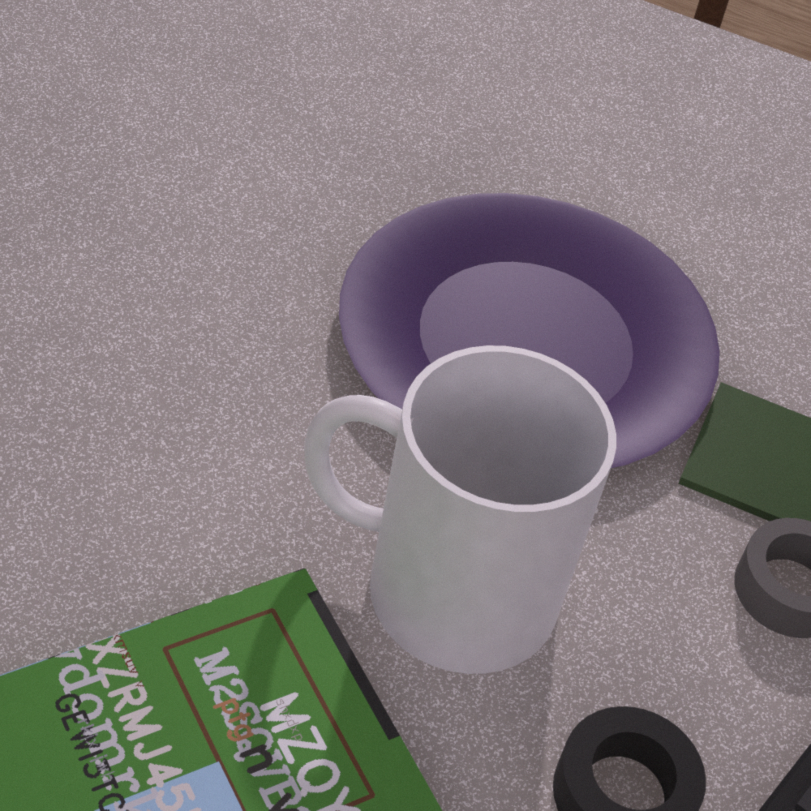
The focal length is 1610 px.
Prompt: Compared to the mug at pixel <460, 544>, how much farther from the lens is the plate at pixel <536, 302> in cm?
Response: Looks like 19.7 centimeters.

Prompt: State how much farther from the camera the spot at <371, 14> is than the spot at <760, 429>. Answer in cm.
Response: 18.0 centimeters.

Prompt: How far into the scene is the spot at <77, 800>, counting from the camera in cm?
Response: Around 56.9 centimeters.

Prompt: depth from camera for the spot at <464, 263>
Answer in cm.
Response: Maybe 78.4 centimeters.

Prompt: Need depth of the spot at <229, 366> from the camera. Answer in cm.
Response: Close to 72.8 centimeters.

